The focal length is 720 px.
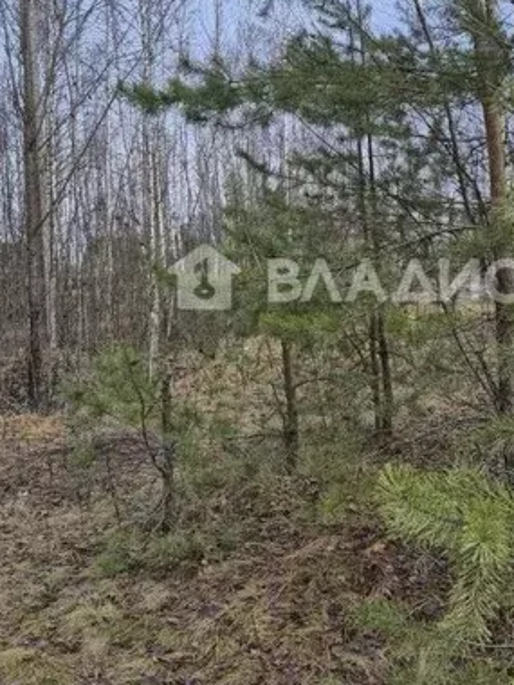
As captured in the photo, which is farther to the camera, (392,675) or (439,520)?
(392,675)

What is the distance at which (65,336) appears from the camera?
12442 millimetres

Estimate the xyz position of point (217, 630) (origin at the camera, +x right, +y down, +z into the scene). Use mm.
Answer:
(-171, 1376, 3682)

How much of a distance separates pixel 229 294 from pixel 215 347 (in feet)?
5.63

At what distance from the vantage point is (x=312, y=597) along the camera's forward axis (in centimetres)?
379

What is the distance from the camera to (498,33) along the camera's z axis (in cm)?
283

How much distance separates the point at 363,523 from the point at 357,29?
2858 mm

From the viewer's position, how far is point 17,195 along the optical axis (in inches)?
541

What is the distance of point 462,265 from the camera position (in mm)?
3417

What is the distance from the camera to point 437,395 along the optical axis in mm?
4058

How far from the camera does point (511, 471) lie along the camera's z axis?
2134mm

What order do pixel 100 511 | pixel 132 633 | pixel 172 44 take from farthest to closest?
pixel 172 44 > pixel 100 511 > pixel 132 633

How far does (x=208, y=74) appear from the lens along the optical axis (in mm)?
3505

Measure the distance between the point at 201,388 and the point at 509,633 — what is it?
502cm

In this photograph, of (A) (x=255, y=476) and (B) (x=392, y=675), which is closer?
(B) (x=392, y=675)

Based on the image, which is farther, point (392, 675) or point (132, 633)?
point (132, 633)

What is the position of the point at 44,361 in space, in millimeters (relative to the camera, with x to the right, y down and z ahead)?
(-2693, 206, 9774)

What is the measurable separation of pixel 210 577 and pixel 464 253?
2.34m

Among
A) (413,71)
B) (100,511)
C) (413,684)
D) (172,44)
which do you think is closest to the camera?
(413,684)

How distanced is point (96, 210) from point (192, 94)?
11871mm

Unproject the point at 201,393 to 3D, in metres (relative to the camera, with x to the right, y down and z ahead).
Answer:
(-0.53, 0.49, 7.44)

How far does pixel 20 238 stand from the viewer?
41.9 feet

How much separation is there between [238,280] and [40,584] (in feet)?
7.06
